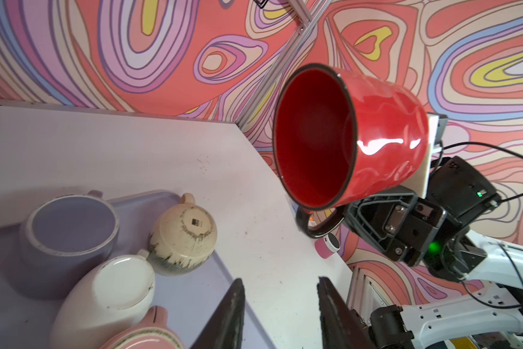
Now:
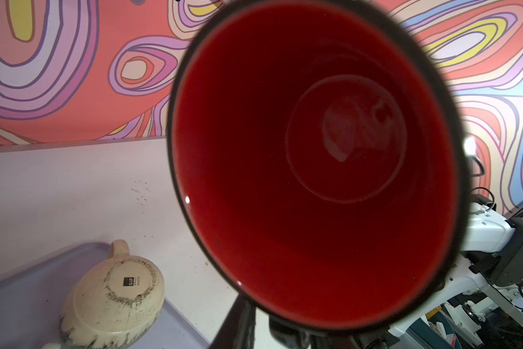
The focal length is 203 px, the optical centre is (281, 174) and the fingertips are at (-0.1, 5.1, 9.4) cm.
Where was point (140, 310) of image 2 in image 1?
[200, 245]
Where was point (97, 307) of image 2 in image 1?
[174, 233]
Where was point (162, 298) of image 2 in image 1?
[214, 244]
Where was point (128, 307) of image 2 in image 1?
[194, 239]
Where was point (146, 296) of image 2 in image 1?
[206, 236]
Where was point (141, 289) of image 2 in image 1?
[203, 230]
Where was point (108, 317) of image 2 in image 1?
[180, 242]
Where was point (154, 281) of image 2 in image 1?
[211, 228]
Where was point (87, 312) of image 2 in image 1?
[168, 234]
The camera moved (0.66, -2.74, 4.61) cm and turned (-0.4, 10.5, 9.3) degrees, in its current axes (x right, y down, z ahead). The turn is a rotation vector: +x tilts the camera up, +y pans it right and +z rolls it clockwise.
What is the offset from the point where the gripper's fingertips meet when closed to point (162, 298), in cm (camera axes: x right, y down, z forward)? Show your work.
Match in image 1: (214, 244)
Lens distortion: small
Corrected for the turn = (214, 244) rotated by (0.4, -10.5, -9.3) degrees = (184, 262)
Parallax in y = 262 - 298 = -36 px
Pixels from centre = 262 - 174 = 88 px
Depth = (focal length * move down - pixels from centre * move ahead) / parallax = (203 * (-2.74) - 88 * 4.61) / (-36) = (-556.22 - 405.68) / (-36) = -961.9 / (-36) = 26.7 cm
Right of the camera ~ -15.8 cm
Down from the camera ~ 15.3 cm
From the fingertips = (right, down, depth) - fingertips = (-15.8, 15.3, 26.7) - (-0.1, 5.1, 9.4) = (-15.7, 10.2, 17.3) cm
Is that point where the fingertips would close? no
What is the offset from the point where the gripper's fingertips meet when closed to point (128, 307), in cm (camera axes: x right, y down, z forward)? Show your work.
Match in image 1: (194, 239)
Lens distortion: small, but non-square pixels can throw off triangulation
Estimated depth ~ 23.1 cm
Right of the camera ~ -17.4 cm
Down from the camera ~ 14.1 cm
From the fingertips = (right, down, depth) - fingertips = (-17.4, 14.1, 23.1) - (-0.1, 5.1, 9.4) = (-17.3, 9.0, 13.7) cm
Is that point where the fingertips would close? no
